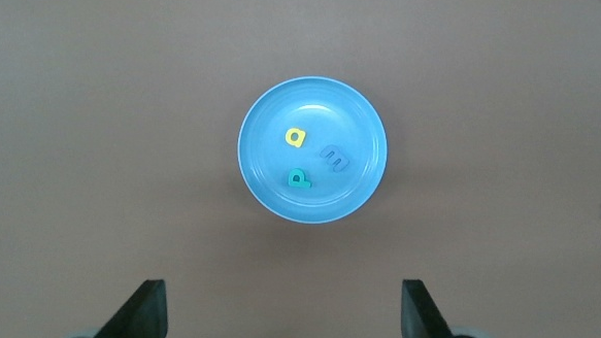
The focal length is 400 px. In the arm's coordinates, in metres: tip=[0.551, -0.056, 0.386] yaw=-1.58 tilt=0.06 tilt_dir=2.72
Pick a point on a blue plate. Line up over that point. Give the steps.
Blue plate: pixel (312, 143)
Where the gripper would land: (310, 141)
Gap right in the image ≈ 0.004 m
Gap up in the image ≈ -0.003 m
Image right, in the arm's axes = (cos(yaw), sin(yaw)) = (cos(-1.58), sin(-1.58)) = (-0.009, -1.000)
Image up, in the arm's axes = (-sin(yaw), cos(yaw)) = (1.000, -0.009)
Move = gap right × image right + gap up × image up = 0.004 × (-0.009, -1.000) + (-0.003) × (1.000, -0.009) = (-0.003, -0.004) m
Goal = tip + move = (0.551, -0.056) + (-0.003, -0.004) = (0.548, -0.060) m
Distance to move = √((-0.003)² + (-0.004)²) = 0.005 m
Lined up already (within 0.02 m)? 0.005 < 0.02, so yes
